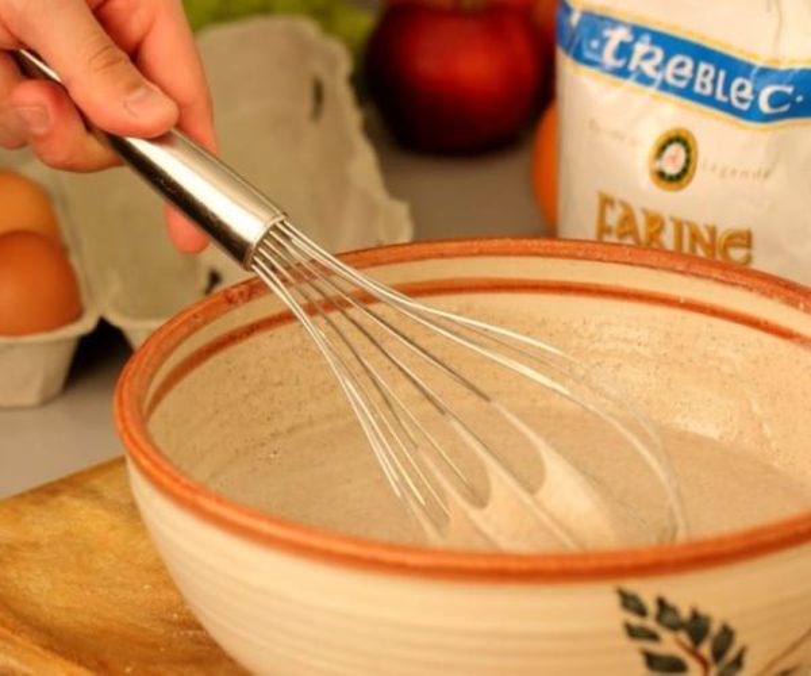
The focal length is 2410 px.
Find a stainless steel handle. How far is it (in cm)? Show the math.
Location: (189, 181)
Opposite edges: (14, 54), (262, 235)
Apparent span = sqrt((262 - 14)^2 + (235 - 54)^2) = 307 px
Physical span: about 8.6 cm
Depth = focal length * physical span / apparent span = 2410 * 8.6 / 307 = 67.5 cm
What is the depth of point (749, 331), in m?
0.716
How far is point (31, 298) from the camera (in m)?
0.881
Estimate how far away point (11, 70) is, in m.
0.766
